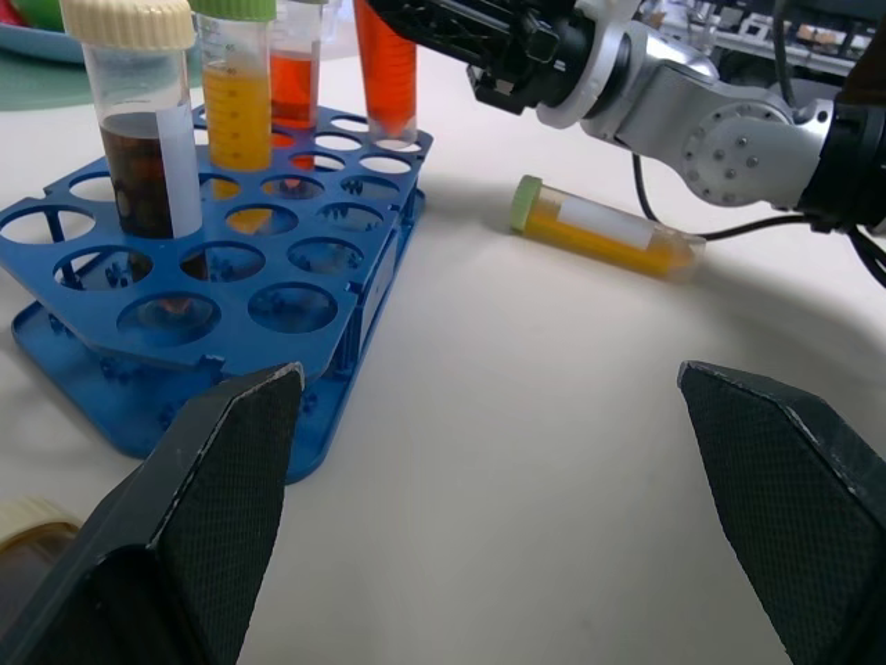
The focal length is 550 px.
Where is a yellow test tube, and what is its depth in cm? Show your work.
Position in the image: (571, 222)
Edges: (514, 201), (695, 266)
Apparent size = sqrt((695 - 514)**2 + (266 - 201)**2) = 192 px
Real size ~ 11.6 cm
Distance = focal length * real size / apparent size = 550 * 11.6 / 192 = 33.2 cm
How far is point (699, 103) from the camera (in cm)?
27.9
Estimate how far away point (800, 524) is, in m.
0.068
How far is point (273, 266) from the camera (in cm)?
19.1
